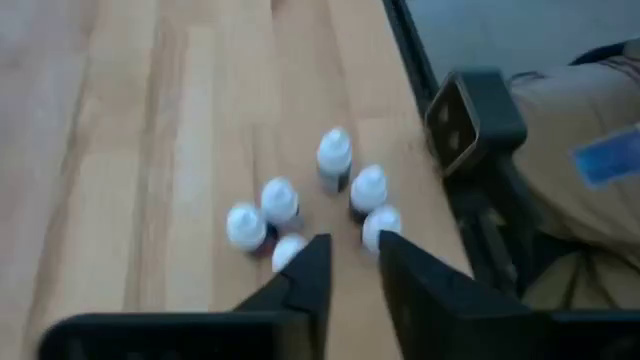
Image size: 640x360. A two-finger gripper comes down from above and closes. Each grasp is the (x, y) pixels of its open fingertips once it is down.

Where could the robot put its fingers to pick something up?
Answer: [[306, 182], [355, 156]]

